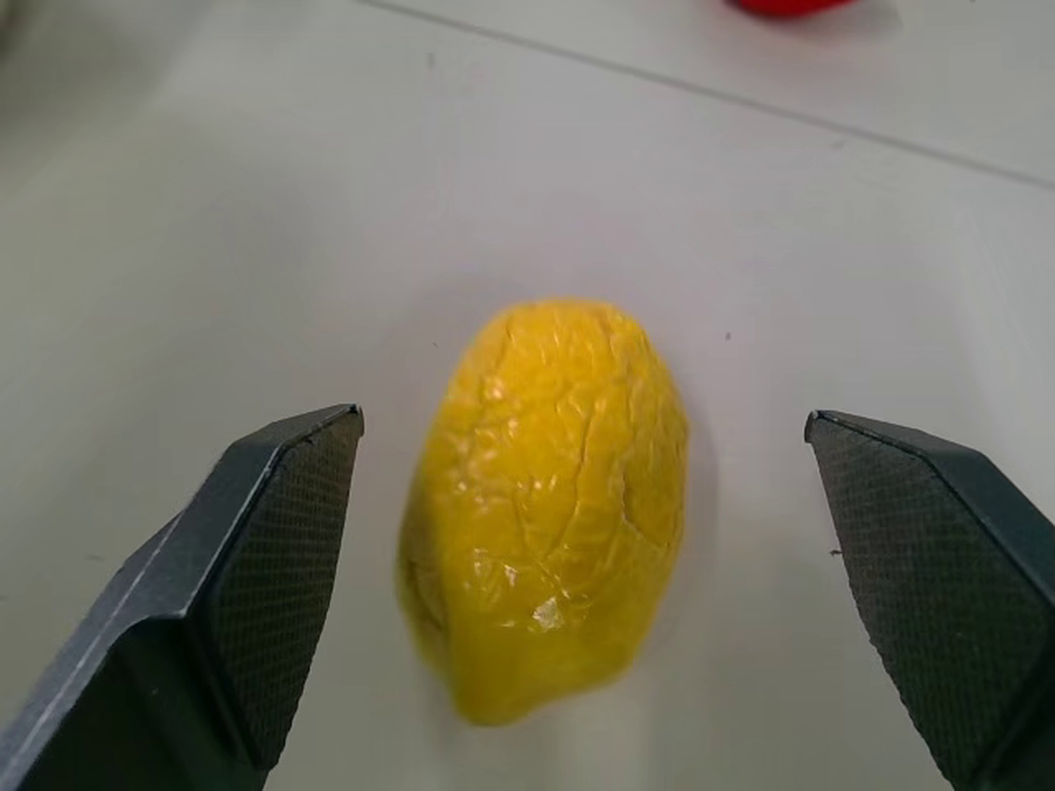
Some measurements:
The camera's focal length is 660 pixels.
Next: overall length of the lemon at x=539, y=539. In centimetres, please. ~7.4 centimetres
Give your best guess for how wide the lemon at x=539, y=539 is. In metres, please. ~0.044 metres
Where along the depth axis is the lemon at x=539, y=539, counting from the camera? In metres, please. ~0.093 metres
